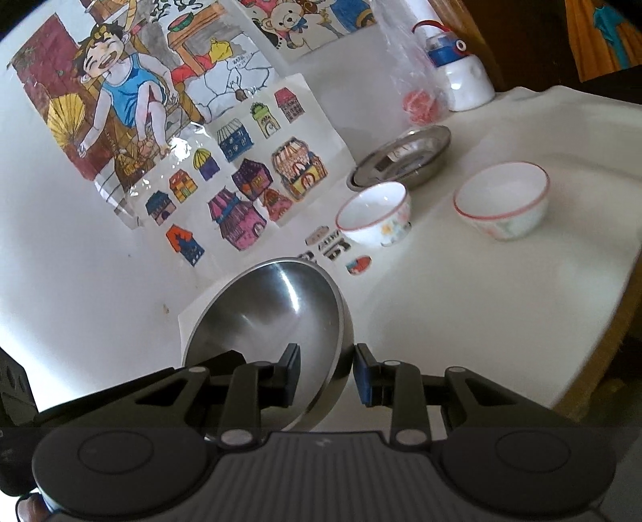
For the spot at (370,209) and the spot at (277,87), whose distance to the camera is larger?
The spot at (277,87).
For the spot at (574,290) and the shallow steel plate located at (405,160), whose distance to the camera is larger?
The shallow steel plate located at (405,160).
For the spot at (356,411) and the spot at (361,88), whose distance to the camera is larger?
The spot at (361,88).
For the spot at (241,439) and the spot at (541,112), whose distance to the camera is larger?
The spot at (541,112).
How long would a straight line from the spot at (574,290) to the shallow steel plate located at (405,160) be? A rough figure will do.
33 cm.
